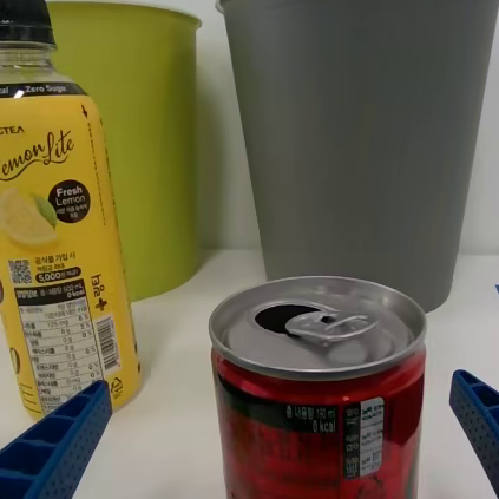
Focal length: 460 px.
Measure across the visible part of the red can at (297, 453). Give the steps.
Physical span ~ 4.7 cm
Edges: (223, 453), (419, 453)
Span in the image = 419 - 223 = 196 px
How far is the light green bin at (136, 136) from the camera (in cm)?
35.3
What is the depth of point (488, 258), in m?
0.46
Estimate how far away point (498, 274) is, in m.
0.42
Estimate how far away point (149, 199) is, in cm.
37.5
